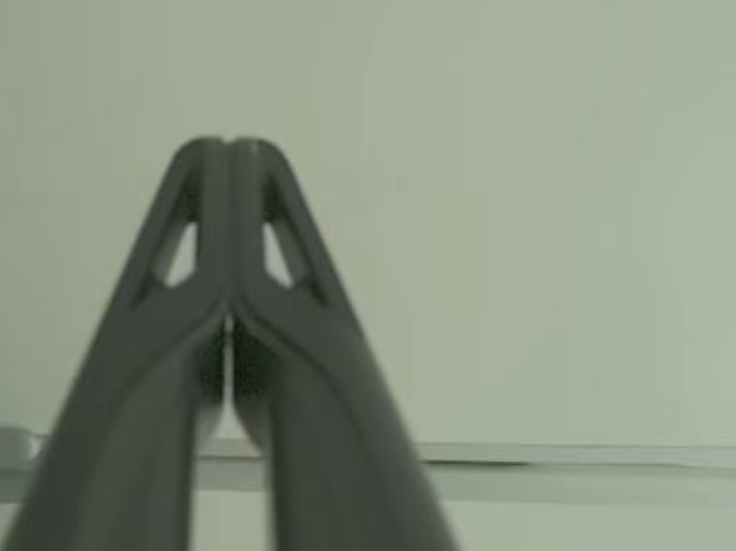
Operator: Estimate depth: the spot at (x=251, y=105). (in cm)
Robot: 64.6
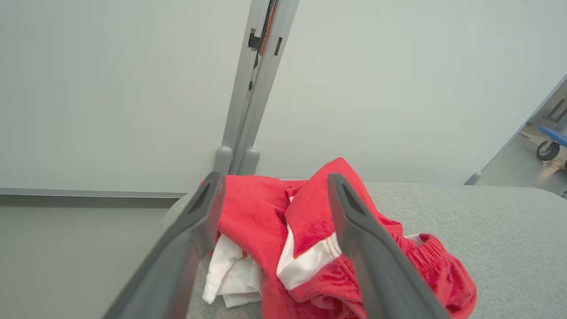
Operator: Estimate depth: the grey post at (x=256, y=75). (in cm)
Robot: 50.5
